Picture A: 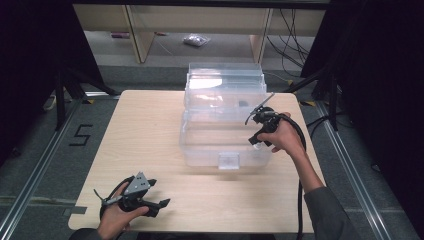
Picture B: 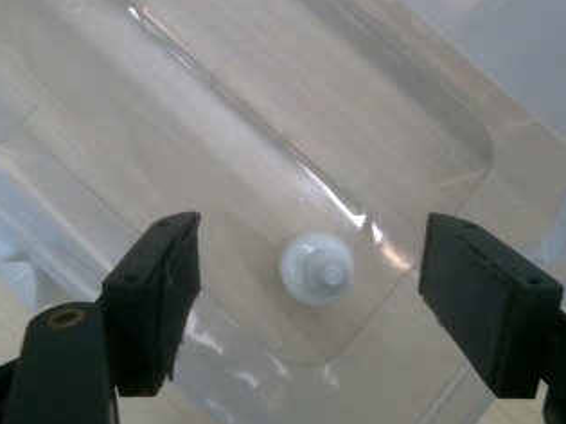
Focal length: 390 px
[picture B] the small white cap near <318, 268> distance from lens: 0.216 m.
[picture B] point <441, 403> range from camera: 0.216 m.
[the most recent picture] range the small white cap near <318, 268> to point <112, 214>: 0.116 m.
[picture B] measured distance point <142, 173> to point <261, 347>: 0.115 m.
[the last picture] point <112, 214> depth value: 0.209 m.
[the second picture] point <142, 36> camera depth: 0.218 m.
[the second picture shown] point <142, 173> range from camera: 0.212 m.
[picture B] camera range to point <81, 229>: 0.208 m.
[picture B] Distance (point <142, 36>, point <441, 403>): 0.264 m.
